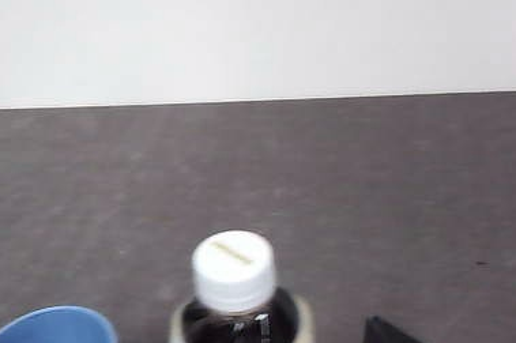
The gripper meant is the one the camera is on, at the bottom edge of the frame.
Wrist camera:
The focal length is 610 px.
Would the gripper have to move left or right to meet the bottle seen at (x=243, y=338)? For the bottle seen at (x=243, y=338), it's right.
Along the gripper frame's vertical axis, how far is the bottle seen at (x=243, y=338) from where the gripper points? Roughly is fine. Move 0.07 m down.
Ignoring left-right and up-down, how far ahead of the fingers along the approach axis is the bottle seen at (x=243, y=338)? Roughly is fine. 0.10 m along the approach axis.
